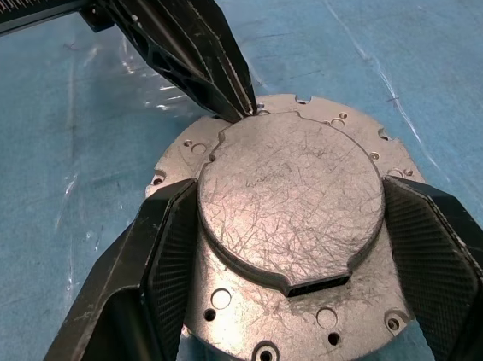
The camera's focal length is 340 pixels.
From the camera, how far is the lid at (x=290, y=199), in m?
0.093 metres.
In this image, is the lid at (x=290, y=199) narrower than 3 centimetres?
No.
